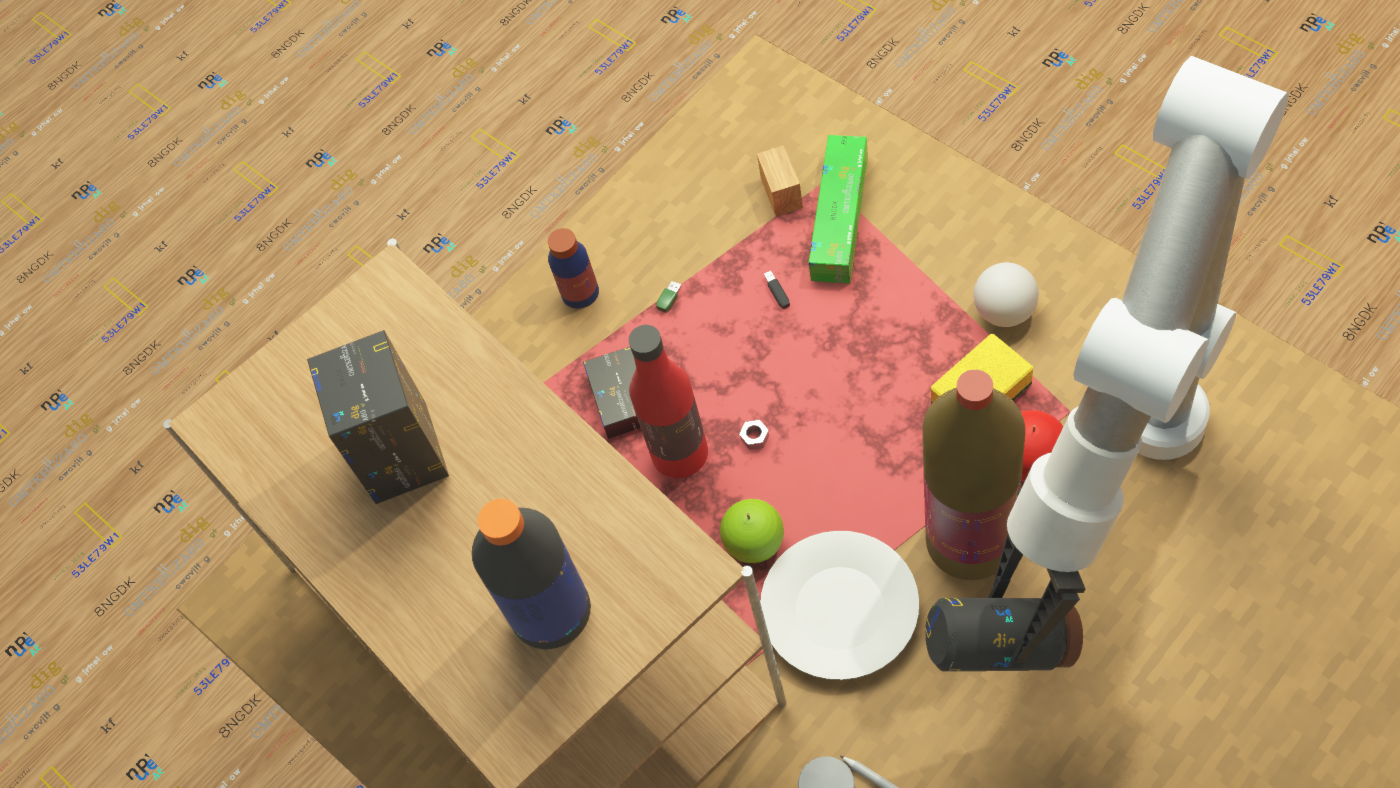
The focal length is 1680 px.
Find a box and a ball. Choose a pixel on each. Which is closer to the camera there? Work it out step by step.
Box: pixel (377, 417), depth ≈ 128.3 cm
Ball: pixel (1006, 294), depth ≈ 170.8 cm
Comparison: 128.3 < 170.8
Closer to the camera: box
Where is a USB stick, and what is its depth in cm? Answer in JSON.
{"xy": [668, 297], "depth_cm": 181.8}
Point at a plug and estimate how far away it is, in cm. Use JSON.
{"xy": [777, 290], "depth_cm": 180.5}
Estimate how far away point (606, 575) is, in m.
1.33
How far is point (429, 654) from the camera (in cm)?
131.6
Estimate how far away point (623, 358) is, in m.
1.77
